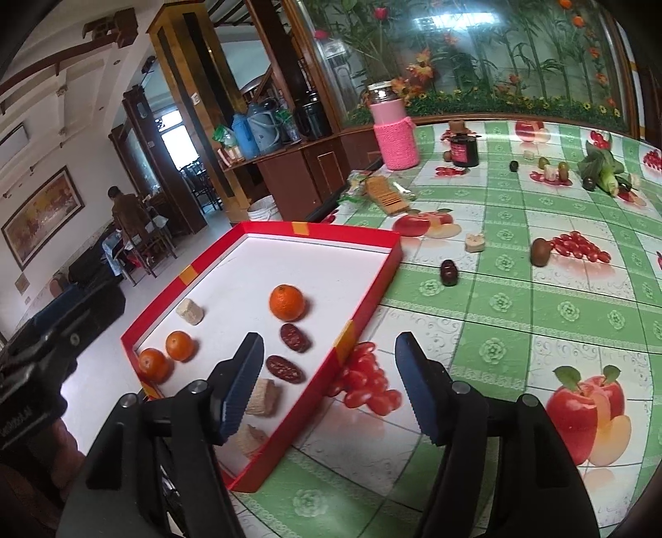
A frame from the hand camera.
The z-distance from the camera to the spot at pixel x=477, y=104 is 89.6 cm.
The camera's distance to the spot at pixel x=147, y=286 comes out to 247.2 cm.
In the depth comparison of the spot at pixel x=278, y=137 and the spot at pixel x=409, y=350, the closer one is the spot at pixel x=409, y=350.
Comparing the spot at pixel x=394, y=216 and the spot at pixel x=229, y=302, the smaller distance from the camera belongs to the spot at pixel x=229, y=302.
From the lens, the spot at pixel x=299, y=193 is about 159.7 cm away.
